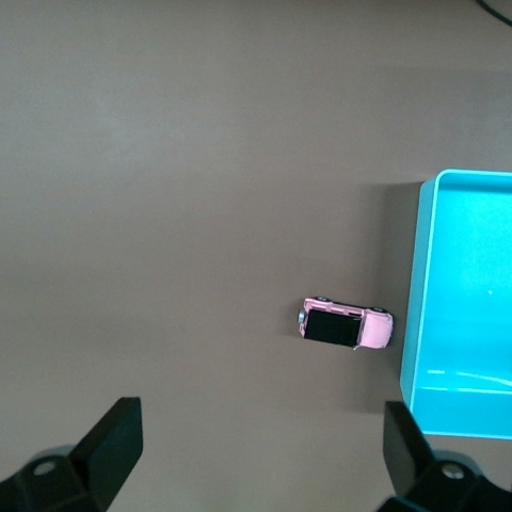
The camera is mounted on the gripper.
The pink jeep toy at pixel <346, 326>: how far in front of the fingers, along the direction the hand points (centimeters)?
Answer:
Estimated 39 cm.
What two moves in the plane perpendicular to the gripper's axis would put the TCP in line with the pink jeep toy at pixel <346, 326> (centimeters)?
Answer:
The gripper should go 8 cm to the right and 8 cm down.
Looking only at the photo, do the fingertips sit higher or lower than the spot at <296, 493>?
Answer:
The fingertips are higher in the photo.
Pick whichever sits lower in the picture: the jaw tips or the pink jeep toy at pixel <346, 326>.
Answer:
In the picture, the jaw tips appear lower than the pink jeep toy at pixel <346, 326>.
